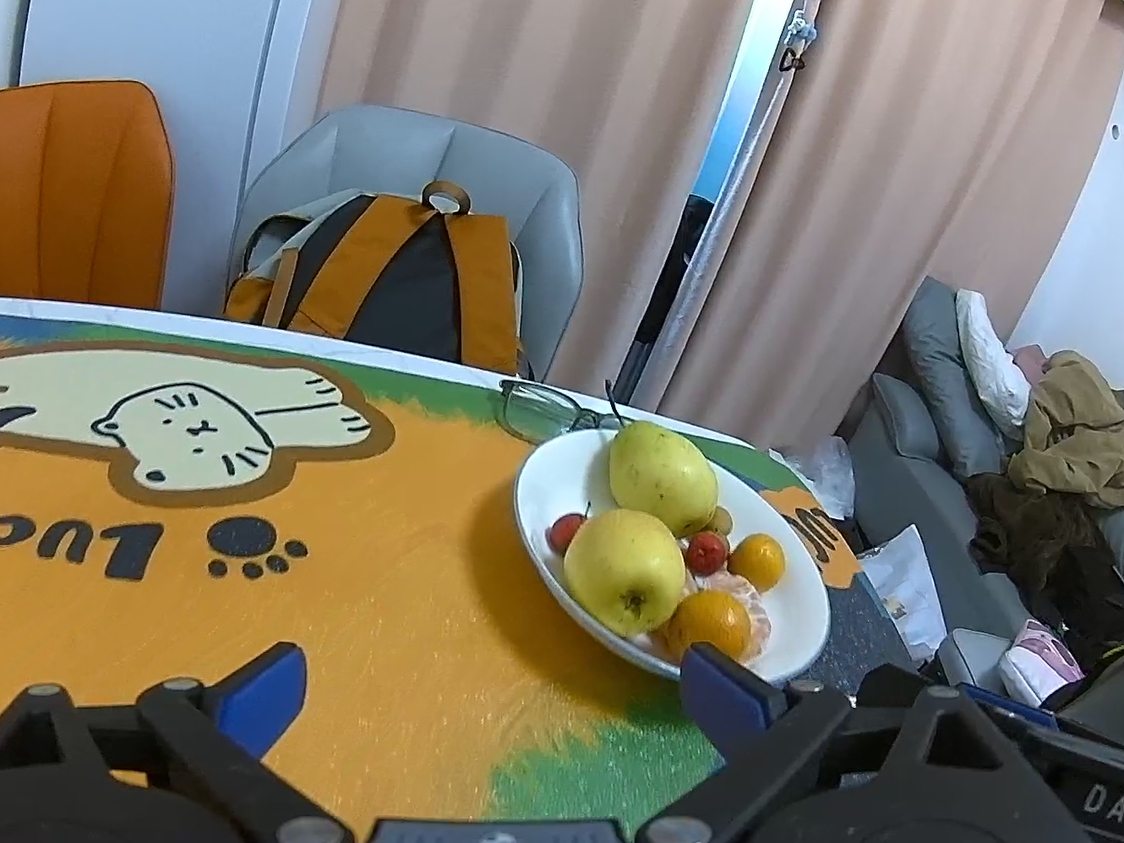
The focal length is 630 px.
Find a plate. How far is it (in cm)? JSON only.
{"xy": [564, 476], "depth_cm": 38.8}
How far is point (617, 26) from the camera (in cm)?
113.7
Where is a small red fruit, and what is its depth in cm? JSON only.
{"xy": [705, 556], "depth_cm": 35.5}
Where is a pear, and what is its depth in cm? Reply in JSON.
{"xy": [662, 476], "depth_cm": 36.9}
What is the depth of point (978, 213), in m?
1.453
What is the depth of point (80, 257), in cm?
79.0
